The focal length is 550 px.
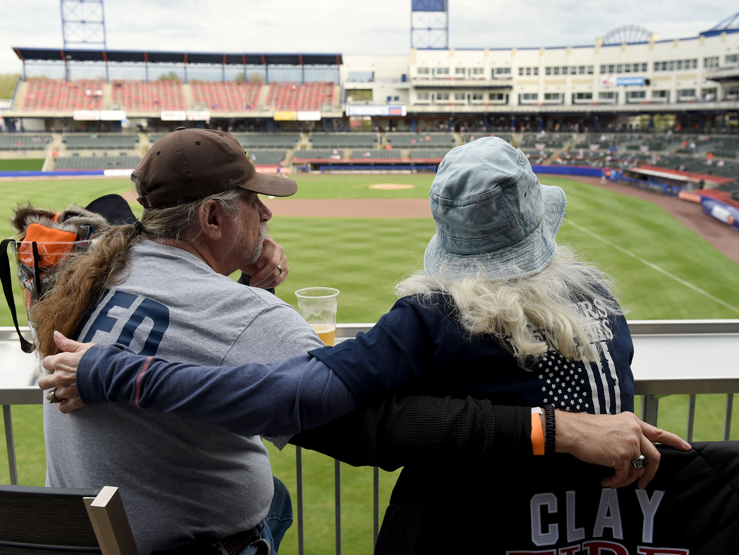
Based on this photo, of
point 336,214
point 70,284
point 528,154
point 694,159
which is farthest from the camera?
point 528,154

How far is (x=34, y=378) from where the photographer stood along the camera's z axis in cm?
179

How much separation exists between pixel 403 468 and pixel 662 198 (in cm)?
2366

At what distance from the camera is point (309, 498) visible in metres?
4.17

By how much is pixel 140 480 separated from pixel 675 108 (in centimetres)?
4311

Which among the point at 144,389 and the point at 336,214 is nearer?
the point at 144,389

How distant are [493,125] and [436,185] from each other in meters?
44.3

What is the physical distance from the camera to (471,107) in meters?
41.2

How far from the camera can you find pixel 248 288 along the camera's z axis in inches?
50.8

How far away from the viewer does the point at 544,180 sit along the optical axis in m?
28.5

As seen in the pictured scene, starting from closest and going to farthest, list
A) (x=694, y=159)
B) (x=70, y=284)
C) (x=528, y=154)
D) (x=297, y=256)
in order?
(x=70, y=284) → (x=297, y=256) → (x=694, y=159) → (x=528, y=154)

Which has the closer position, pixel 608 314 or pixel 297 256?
pixel 608 314

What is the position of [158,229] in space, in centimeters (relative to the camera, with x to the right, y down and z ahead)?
(-56, -13, 145)

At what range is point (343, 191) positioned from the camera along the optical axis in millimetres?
23821

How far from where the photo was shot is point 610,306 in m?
1.26

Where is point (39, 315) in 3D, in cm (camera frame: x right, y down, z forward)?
(-82, 10, 137)

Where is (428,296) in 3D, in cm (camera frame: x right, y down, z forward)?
(12, 4, 113)

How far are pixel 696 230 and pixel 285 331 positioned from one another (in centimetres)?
1718

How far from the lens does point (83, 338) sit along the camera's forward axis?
1276 mm

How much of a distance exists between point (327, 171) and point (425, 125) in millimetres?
12076

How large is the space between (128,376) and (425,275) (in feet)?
2.14

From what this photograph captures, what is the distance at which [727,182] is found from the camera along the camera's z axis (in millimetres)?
21909
